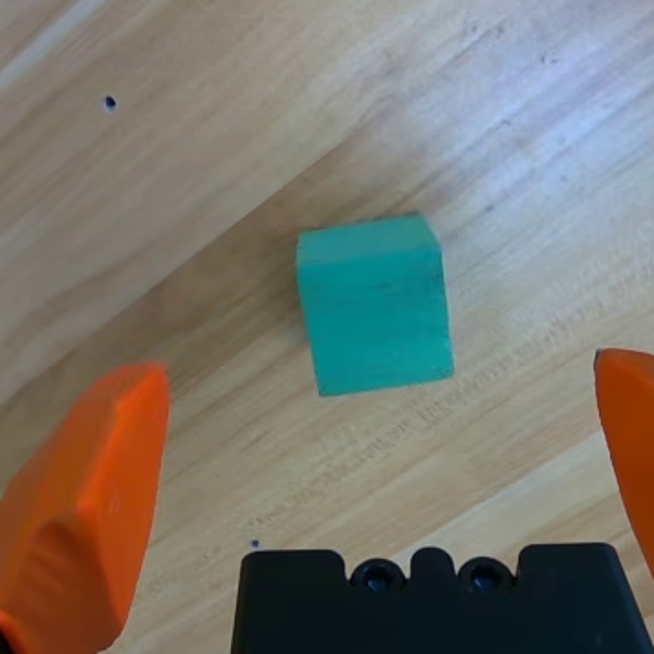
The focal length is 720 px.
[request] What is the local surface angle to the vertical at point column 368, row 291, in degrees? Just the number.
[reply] 88
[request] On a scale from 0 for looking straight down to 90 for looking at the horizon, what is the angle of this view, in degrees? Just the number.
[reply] 21
